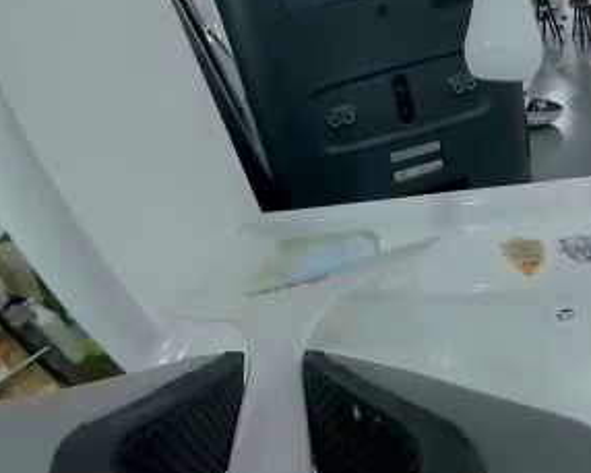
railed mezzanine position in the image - not in the image
point (292, 155) observed depth - 23 inches
camera depth of the squeegee located at (327, 263) - 12 inches
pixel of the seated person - not in the image
